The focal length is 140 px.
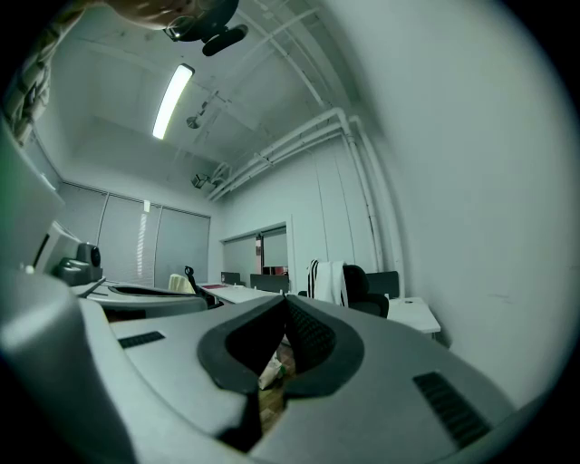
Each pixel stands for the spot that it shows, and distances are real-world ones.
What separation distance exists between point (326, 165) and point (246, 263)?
2256mm

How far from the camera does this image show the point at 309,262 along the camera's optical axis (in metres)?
1.681

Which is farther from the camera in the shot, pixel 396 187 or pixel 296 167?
pixel 296 167

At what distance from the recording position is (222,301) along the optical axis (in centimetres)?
163.0

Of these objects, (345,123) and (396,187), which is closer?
(396,187)

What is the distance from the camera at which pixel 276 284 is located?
72.06 inches

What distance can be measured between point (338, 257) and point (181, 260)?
3.072 m

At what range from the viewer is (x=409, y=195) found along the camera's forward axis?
3.670ft

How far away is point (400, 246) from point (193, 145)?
4.011 m

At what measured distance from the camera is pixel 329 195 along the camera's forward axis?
1665 mm

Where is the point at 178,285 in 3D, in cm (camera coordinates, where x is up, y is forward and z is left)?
(-50.4, 97.2, 100.8)

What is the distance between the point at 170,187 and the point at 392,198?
408.1cm

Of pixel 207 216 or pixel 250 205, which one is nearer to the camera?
pixel 250 205

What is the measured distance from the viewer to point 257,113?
6.351 feet

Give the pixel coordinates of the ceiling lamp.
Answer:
[173,100]

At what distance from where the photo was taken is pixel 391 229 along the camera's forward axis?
1136 millimetres

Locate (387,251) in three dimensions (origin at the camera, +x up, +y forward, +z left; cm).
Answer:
(-22.8, 119.7, -96.6)

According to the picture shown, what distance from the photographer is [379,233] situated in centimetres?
124.5
